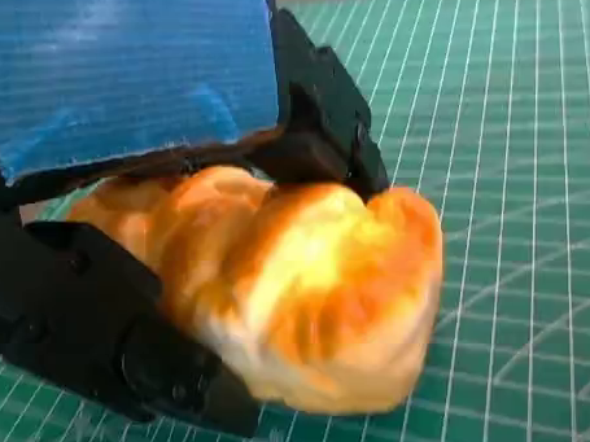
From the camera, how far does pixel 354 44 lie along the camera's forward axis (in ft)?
0.894

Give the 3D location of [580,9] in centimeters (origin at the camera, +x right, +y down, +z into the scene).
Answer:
(13.7, -10.2, 24.6)

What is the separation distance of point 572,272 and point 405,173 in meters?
0.068

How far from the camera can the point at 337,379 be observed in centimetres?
10.6

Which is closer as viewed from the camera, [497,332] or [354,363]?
[354,363]

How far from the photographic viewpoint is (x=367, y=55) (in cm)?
26.2

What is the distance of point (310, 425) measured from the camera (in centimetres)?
13.6

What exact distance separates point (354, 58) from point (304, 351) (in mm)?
194

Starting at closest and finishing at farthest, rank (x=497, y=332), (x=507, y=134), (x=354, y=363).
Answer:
(x=354, y=363) → (x=497, y=332) → (x=507, y=134)

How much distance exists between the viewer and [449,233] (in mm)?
170

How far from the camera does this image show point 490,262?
0.519ft

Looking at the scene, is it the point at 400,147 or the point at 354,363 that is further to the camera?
the point at 400,147

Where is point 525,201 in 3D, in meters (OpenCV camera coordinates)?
(0.077, -0.007, 0.172)

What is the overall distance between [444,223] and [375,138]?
0.186 ft

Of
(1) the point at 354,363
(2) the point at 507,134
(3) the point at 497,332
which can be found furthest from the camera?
(2) the point at 507,134

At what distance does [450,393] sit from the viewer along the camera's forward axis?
0.437 feet

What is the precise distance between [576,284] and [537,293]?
1.1 centimetres

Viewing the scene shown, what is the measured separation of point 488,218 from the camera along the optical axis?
17.0cm

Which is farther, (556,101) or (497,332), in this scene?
(556,101)

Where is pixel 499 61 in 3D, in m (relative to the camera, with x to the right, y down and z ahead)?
(0.093, -0.072, 0.231)

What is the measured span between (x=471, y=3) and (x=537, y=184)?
0.146 m

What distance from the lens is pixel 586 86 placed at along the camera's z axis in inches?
8.10

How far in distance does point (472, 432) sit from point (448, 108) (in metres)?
0.137
